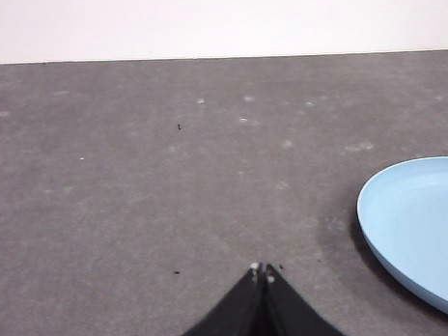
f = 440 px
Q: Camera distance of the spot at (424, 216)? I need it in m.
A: It's roughly 0.344 metres from the lens.
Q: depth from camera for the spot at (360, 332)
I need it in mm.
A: About 255 millimetres.
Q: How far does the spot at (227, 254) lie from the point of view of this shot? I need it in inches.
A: Depth: 12.7 inches.
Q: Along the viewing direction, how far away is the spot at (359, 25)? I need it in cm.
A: Somewhere near 77.6 centimetres.
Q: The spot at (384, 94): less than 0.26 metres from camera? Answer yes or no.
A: no
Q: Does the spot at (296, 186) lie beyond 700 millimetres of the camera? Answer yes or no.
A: no
